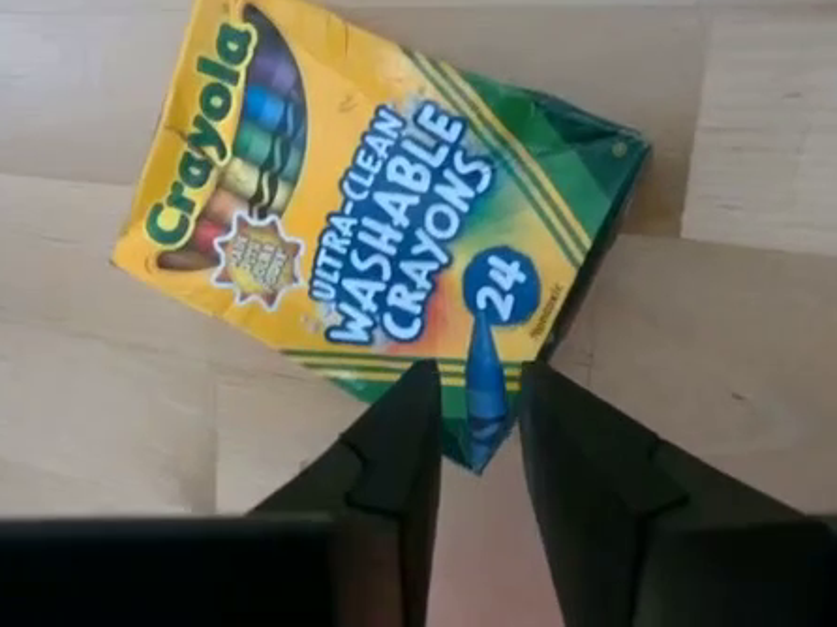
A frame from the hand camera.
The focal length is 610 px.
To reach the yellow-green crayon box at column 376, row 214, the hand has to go left.
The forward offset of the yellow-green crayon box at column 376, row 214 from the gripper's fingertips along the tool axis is 1.4 centimeters.
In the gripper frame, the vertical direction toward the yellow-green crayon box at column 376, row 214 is up.
